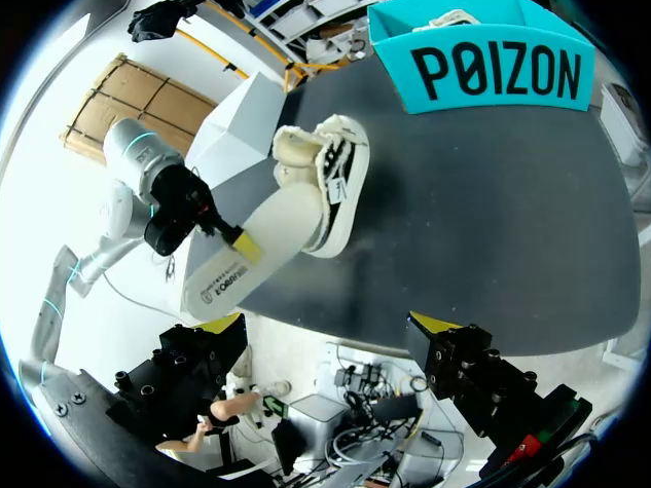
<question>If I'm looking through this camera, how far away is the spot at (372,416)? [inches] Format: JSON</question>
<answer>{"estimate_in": 29}</answer>
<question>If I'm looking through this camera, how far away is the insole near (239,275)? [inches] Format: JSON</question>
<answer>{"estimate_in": 10}</answer>
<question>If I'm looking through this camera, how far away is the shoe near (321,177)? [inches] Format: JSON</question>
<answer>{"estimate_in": 11}</answer>
